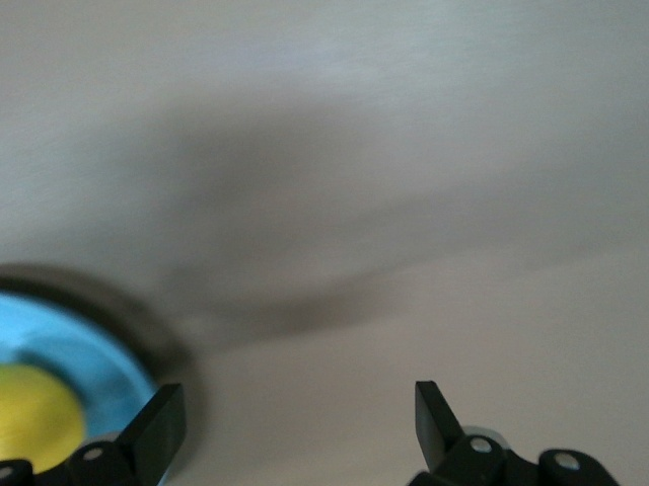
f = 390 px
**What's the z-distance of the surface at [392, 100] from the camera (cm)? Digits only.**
20.4

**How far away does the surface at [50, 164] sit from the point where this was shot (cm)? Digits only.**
21.2

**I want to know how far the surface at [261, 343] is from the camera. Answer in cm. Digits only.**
25.3

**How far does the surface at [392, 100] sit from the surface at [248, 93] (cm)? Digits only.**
7.5

